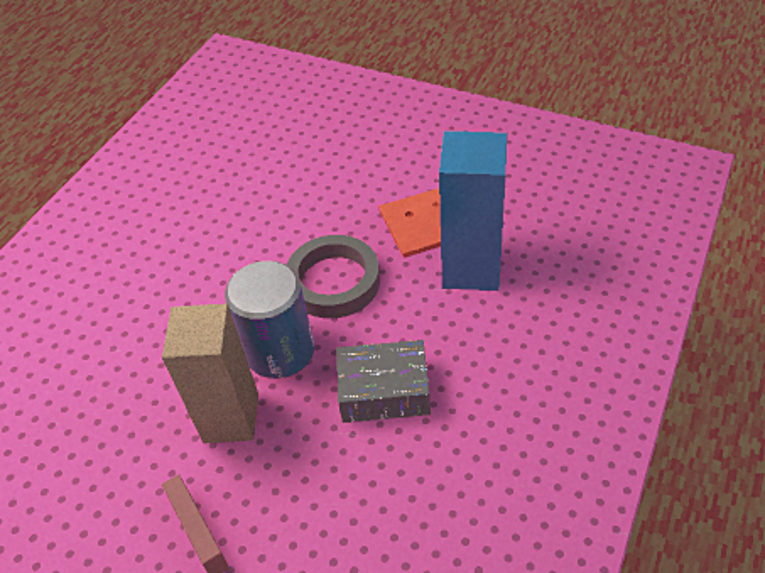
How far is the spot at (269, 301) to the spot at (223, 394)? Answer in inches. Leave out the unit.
3.9
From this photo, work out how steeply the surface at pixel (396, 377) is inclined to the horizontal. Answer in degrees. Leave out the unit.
0
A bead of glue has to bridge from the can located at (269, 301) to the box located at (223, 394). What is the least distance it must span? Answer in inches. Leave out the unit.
0.7
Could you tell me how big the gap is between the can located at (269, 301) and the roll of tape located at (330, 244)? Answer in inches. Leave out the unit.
0.8
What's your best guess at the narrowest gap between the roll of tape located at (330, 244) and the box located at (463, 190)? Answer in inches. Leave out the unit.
2.8
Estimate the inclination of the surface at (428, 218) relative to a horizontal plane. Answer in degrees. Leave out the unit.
0
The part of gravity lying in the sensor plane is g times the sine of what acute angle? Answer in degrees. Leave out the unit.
40
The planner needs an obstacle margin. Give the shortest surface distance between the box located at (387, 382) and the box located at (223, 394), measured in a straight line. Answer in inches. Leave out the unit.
3.4
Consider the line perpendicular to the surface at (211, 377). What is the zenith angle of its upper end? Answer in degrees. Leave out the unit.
90
